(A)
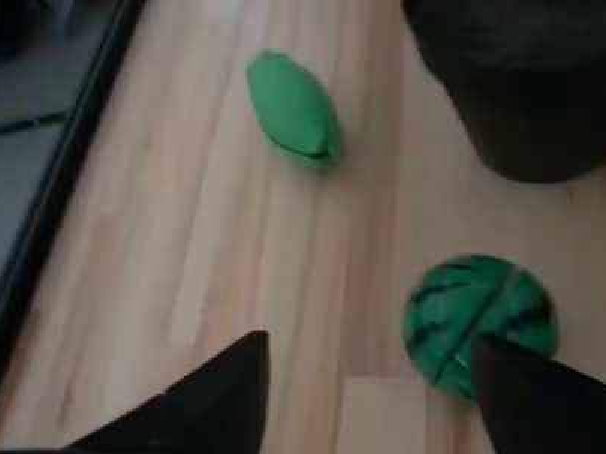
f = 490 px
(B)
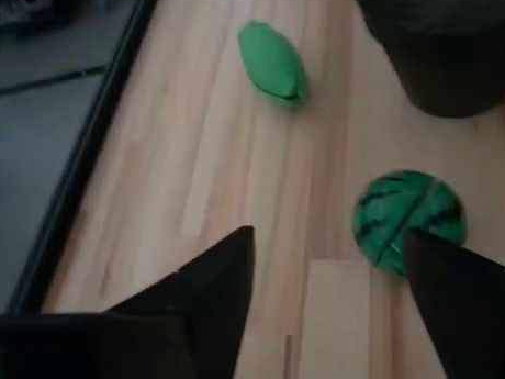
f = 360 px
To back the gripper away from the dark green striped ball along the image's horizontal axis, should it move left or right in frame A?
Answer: left
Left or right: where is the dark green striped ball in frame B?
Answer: right
